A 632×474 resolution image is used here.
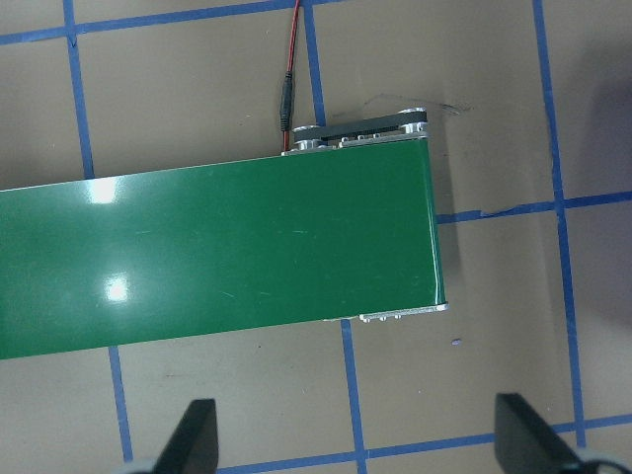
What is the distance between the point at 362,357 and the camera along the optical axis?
48.1 centimetres

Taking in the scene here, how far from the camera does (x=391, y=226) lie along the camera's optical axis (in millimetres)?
411

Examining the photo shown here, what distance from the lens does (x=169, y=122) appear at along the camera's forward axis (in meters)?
0.467

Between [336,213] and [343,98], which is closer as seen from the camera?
[336,213]

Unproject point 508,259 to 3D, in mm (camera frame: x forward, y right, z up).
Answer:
(479, 195, -26)

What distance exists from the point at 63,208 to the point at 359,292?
0.275m

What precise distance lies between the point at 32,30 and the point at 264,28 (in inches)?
9.29

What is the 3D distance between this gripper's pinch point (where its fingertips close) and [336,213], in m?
0.262

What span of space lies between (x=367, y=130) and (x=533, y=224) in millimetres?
209

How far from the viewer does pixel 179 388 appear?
0.479 meters

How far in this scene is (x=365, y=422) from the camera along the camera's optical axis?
1.588 ft

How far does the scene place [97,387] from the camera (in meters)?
0.478

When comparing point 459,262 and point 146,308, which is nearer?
point 146,308

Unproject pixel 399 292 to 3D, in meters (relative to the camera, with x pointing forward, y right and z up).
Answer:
(0.411, 0.070, -0.053)

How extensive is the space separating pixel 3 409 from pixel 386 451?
1.338 feet

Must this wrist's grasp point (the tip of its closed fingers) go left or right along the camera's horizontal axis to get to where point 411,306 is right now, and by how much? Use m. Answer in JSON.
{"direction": "right", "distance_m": 0.070}

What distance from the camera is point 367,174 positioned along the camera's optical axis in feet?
1.340

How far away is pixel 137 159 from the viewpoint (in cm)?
46.8

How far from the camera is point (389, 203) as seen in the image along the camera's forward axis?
1.345 feet

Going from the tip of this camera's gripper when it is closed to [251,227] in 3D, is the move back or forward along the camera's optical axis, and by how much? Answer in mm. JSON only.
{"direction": "forward", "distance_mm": 250}

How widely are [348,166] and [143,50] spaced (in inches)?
9.71

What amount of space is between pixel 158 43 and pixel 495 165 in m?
0.367

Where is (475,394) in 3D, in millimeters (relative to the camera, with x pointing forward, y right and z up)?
(485, 163, -171)

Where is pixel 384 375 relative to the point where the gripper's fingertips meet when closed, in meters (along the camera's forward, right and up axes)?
(0.323, 0.055, -0.090)

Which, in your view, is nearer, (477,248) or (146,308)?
(146,308)
